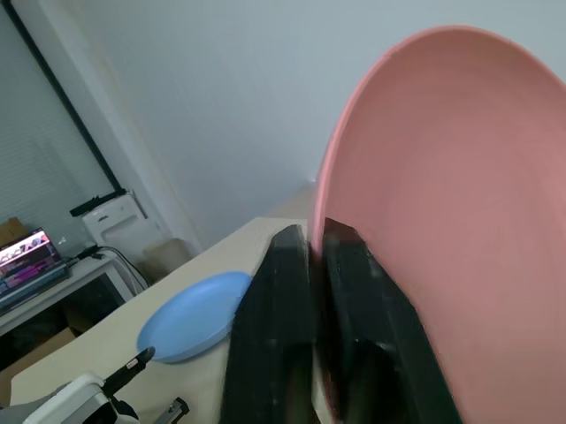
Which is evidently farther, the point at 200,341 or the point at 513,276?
the point at 200,341

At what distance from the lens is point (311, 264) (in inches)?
3.02

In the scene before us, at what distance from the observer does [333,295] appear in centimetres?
6.6

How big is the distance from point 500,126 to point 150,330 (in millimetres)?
548

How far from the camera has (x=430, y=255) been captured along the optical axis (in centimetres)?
13.1

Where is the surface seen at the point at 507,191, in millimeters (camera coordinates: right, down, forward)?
(104, -9, 157)

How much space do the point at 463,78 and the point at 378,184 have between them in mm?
66

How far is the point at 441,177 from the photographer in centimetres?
14.2

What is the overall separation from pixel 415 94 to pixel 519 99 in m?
0.065

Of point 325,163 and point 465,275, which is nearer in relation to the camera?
point 325,163

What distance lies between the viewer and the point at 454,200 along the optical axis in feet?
0.468

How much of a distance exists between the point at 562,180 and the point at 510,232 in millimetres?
40

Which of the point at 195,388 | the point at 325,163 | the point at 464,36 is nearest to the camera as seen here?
the point at 325,163

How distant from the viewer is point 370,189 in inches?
4.66

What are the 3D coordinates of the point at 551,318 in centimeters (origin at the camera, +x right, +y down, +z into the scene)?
(11.5, 4.5, 14.5)

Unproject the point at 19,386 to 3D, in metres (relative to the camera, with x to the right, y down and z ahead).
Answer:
(-0.465, 0.316, 0.621)

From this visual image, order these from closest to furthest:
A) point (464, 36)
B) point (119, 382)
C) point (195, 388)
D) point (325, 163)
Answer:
point (325, 163)
point (464, 36)
point (119, 382)
point (195, 388)

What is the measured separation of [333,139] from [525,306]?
12.2 cm

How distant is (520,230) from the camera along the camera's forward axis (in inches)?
6.15

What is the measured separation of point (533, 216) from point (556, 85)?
5.9cm

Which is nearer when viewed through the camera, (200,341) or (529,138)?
(529,138)

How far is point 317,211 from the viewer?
0.276 feet

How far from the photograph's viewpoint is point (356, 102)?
0.098 m
